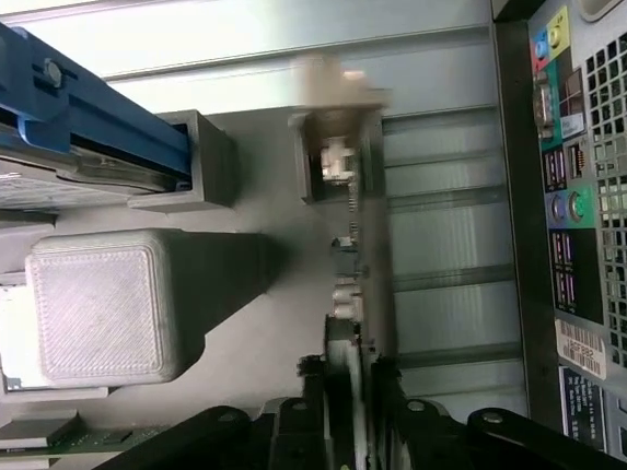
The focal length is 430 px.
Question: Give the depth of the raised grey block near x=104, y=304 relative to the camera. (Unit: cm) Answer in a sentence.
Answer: I'd estimate 7.7cm.

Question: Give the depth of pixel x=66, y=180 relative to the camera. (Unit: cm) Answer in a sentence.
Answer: I'd estimate 13.3cm.

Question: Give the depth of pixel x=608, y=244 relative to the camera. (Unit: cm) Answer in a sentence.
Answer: I'd estimate 14.9cm.

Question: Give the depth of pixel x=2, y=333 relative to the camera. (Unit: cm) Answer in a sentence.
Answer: I'd estimate 21.1cm.

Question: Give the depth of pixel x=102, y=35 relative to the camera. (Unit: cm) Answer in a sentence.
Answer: I'd estimate 23.0cm.

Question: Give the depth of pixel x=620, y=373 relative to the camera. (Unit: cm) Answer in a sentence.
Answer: I'd estimate 14.8cm.

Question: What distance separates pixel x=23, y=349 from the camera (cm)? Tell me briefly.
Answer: Looks like 20.9cm.

